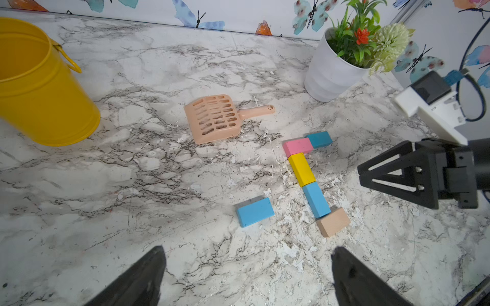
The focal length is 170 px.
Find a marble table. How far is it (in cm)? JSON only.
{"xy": [119, 191], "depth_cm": 25.6}
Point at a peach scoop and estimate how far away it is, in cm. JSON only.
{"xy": [213, 118], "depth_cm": 32.2}
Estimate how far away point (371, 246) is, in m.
0.323
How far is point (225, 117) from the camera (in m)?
0.331
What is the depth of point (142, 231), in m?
0.243
